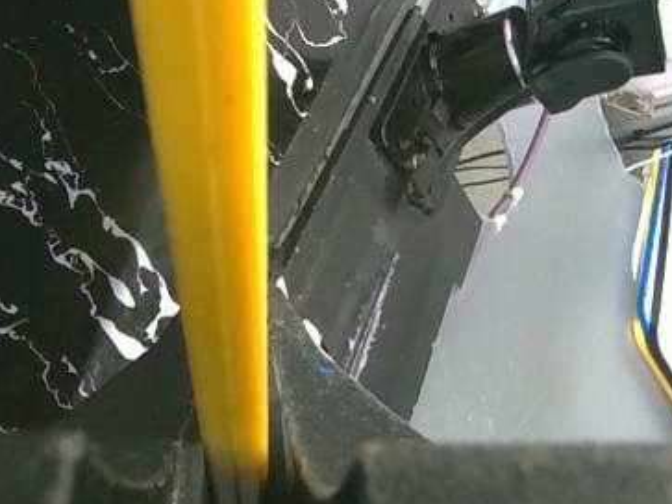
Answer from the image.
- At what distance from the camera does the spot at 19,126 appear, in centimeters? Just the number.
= 27.9
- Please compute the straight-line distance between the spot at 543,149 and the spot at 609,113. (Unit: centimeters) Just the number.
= 19.5
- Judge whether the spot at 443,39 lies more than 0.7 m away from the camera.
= No.
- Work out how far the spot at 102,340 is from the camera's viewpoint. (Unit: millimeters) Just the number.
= 294
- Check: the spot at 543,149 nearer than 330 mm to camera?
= No.
